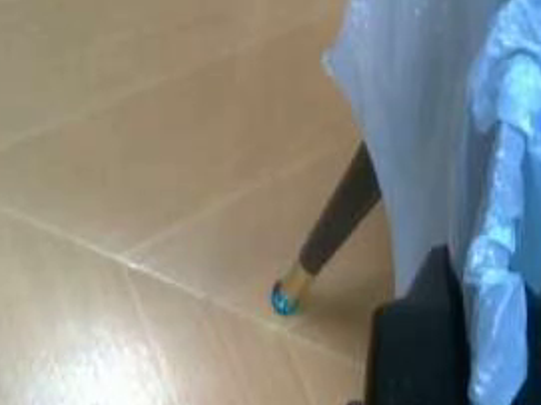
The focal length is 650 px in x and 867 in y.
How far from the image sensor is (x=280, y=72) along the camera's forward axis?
2.953 feet

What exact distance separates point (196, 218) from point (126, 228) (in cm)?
7.9

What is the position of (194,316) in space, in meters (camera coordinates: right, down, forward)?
(-0.085, 0.102, 0.794)

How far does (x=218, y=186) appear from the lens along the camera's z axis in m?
0.842

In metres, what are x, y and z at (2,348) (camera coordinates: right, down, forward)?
(-0.277, 0.119, 0.754)

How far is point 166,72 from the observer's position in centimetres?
87.5

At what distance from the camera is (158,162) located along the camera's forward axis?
33.02 inches

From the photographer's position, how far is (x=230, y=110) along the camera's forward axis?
0.873 meters

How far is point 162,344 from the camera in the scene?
77.8 centimetres

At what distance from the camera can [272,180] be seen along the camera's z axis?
85.6 cm

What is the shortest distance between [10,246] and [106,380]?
15.1 centimetres

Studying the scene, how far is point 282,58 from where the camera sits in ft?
2.976

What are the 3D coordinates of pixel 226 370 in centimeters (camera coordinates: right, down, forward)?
(-4.9, 14.9, 78.0)

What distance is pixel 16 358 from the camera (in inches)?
29.64

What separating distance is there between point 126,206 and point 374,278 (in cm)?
30.8

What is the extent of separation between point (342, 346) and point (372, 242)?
11.5 cm

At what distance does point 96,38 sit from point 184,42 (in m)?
0.103

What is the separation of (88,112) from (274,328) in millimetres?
291
